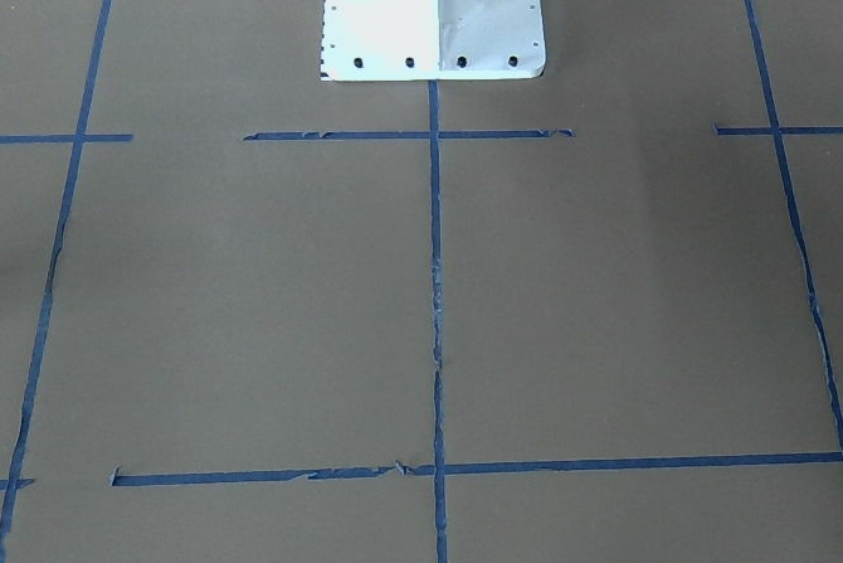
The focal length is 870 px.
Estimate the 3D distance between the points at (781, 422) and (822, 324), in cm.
12.7
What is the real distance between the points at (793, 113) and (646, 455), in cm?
47.6
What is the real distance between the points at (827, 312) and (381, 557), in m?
0.53
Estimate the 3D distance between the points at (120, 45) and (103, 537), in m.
0.59
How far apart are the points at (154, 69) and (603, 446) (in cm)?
68.4
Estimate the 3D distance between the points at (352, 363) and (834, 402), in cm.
49.1
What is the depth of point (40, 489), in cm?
81.2
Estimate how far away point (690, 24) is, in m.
1.08
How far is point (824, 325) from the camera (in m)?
0.92
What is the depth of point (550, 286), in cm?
92.5
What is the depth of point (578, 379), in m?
0.88
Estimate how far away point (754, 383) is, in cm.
88.6
